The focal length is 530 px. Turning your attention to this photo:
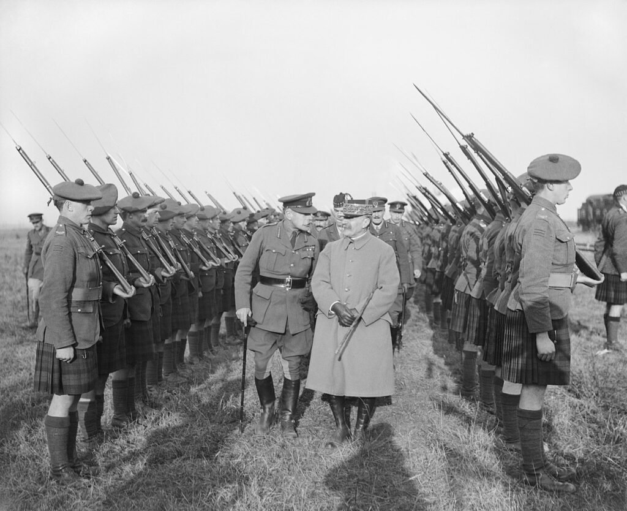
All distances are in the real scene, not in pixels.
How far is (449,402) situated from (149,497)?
3358mm

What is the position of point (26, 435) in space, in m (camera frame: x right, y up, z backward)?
(-2.56, -1.61, -4.76)

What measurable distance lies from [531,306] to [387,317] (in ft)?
4.33

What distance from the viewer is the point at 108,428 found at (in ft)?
16.7

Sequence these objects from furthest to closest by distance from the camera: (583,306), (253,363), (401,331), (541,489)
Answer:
1. (583,306)
2. (401,331)
3. (253,363)
4. (541,489)

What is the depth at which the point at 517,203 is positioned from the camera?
518 cm

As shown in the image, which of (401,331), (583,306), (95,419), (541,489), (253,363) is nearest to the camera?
(541,489)

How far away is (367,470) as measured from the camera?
4191 mm

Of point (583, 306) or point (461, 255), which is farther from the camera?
point (583, 306)

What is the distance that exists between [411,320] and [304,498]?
26.4 ft

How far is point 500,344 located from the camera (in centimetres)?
434

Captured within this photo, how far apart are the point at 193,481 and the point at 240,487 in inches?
15.1

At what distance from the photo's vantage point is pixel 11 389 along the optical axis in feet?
20.1

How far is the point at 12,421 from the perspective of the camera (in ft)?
16.8

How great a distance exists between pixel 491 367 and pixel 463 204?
12.7ft

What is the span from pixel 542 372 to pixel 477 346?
2.74 metres

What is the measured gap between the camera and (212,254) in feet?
26.8

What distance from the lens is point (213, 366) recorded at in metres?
7.50

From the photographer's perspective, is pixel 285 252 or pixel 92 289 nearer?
pixel 92 289

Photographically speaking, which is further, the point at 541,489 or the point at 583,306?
the point at 583,306

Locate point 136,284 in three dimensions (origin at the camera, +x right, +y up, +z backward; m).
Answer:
(-1.77, -0.29, -5.37)

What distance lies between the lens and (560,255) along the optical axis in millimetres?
3797

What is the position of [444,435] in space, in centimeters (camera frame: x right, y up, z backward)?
(117, -161, -479)
